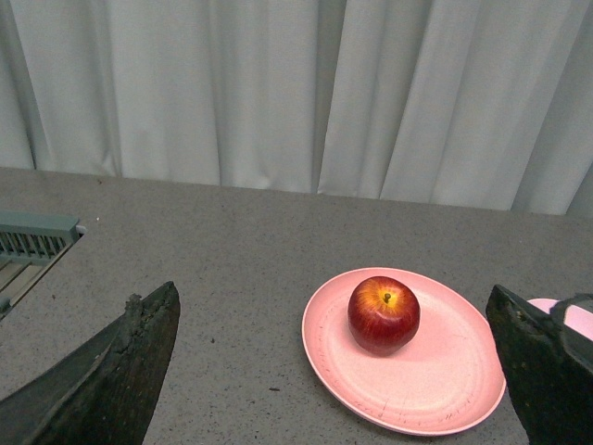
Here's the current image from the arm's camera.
Question: To reach the plate at pixel (441, 384), does the gripper need to move down or up in the image?
A: up
B: down
Answer: B

Question: Give the sideways direction in the photo in which the plate at pixel (441, 384) must be moved to align with the gripper.
A: right
B: left
Answer: B

Question: For the plate at pixel (441, 384) to reach the apple, which vertical direction in the image does it need to move?
A: up
B: down
Answer: A

Question: is the robot hand on the right or left of the apple in this shot?
A: right
B: left
Answer: B

